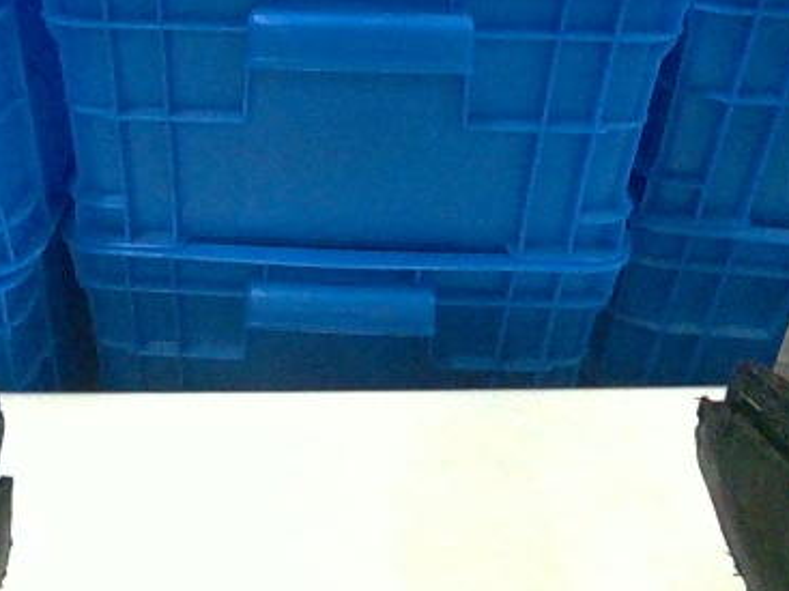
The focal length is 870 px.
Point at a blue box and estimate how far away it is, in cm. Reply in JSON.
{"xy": [381, 102], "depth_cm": 42.0}
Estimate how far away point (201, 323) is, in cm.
49.7
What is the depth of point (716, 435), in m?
0.098
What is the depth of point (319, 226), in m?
0.463
